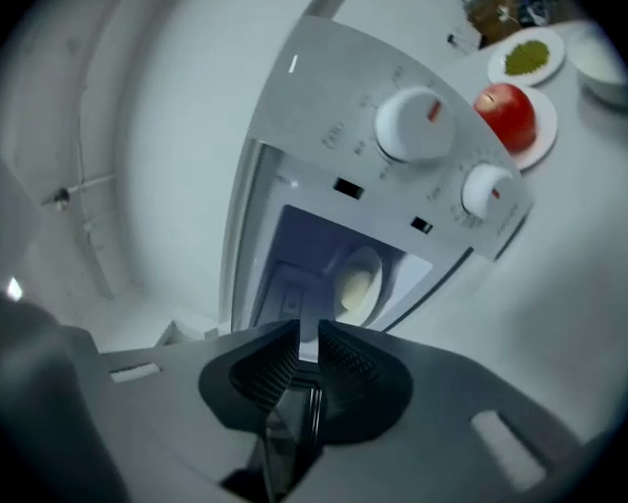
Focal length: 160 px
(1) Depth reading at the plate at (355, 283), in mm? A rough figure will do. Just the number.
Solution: 247
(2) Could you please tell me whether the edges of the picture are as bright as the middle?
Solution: No, the corners of the picture are dark, while the middle is brighter.
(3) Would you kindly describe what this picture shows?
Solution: A gripper is in front of a white appliance with two knobs and an opening holding a white dish, with plates of food on a white surface nearby.
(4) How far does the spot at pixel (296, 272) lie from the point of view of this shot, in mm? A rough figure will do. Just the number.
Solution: 485
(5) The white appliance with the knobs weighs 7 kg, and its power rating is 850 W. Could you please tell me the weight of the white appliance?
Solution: 7 kg
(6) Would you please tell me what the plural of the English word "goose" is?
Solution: Geese
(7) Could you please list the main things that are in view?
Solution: In view are a dark gripper, a white appliance with two knobs, a red round fruit or vegetable, white dishes and some small green food.
